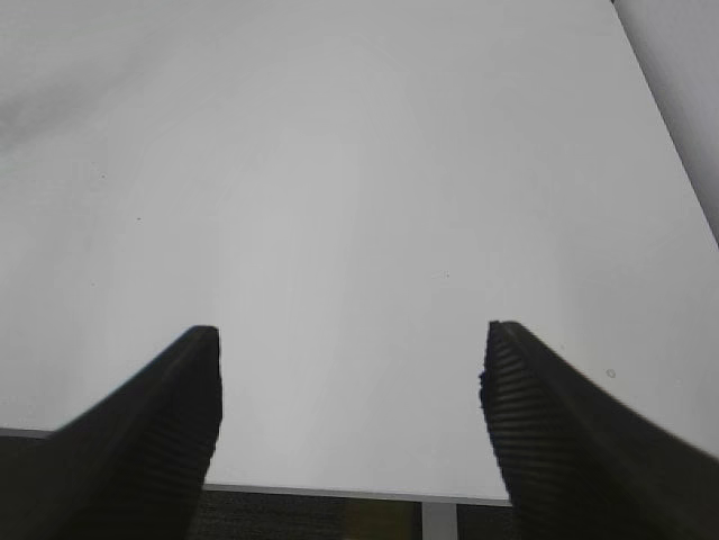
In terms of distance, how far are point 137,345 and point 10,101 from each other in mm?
274

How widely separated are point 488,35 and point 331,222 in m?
0.324

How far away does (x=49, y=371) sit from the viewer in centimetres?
35.5

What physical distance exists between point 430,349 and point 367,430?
7.3 centimetres

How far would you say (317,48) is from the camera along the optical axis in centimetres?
57.9

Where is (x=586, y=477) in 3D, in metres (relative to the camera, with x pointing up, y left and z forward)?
(-0.030, -0.030, 0.074)

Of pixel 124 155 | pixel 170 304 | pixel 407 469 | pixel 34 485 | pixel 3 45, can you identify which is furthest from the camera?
pixel 3 45

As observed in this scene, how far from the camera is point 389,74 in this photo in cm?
56.6

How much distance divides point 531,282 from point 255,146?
0.261 meters

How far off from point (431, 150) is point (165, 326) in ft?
0.909

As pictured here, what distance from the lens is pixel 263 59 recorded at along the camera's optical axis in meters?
0.560

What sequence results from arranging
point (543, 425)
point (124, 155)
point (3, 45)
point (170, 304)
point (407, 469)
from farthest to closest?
point (3, 45)
point (124, 155)
point (170, 304)
point (407, 469)
point (543, 425)

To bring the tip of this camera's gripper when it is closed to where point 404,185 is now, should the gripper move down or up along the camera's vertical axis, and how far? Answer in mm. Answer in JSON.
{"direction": "up", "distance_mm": 81}

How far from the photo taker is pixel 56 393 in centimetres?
34.8

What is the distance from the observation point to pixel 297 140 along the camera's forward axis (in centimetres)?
49.9

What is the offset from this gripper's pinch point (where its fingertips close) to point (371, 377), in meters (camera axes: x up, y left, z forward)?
(-0.061, -0.007, 0.253)

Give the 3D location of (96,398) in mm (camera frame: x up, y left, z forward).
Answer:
(-94, 167, 349)

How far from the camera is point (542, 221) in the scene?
0.469 m

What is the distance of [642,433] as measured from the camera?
7.7 cm

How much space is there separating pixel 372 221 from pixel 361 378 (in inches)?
5.38

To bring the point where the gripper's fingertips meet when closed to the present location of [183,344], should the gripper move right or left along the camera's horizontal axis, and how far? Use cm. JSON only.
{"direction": "left", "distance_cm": 3.3}

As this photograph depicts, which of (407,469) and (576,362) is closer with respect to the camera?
(407,469)

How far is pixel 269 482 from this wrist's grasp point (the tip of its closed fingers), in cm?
24.4

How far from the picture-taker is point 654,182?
510mm

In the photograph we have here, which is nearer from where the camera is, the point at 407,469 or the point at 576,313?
the point at 407,469

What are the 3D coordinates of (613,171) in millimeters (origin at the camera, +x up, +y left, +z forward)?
(72, -233, 514)

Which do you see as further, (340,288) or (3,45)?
(3,45)
